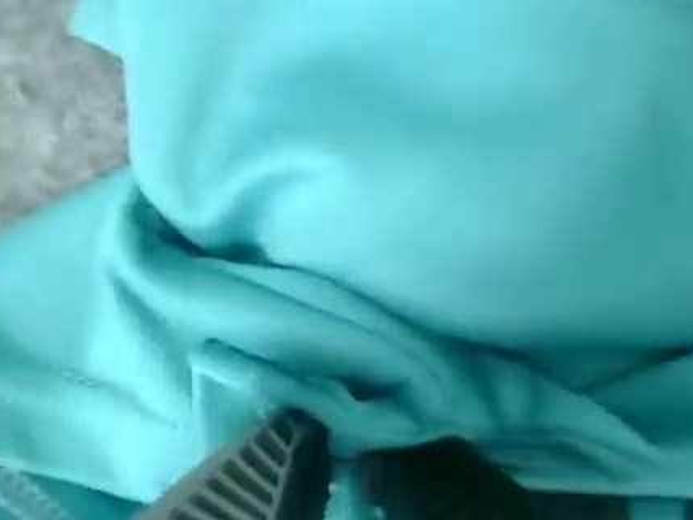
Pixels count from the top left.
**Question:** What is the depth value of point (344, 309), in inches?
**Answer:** 4.4 inches

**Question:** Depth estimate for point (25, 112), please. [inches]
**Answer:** 4.9 inches

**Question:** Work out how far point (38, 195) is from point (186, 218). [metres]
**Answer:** 0.031 metres

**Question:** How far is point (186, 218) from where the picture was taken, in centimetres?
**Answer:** 11.3 centimetres

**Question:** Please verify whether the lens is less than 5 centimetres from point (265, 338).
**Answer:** no

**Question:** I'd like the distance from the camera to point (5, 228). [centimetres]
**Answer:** 12.9 centimetres

